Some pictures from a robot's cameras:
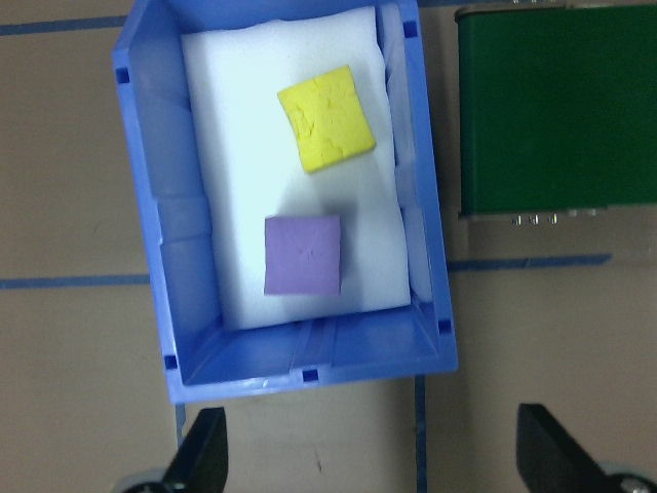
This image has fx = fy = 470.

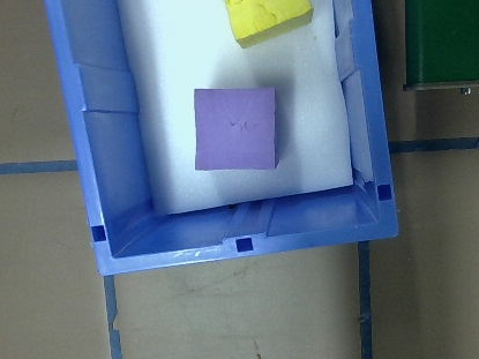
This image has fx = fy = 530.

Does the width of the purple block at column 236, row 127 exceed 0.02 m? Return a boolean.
true
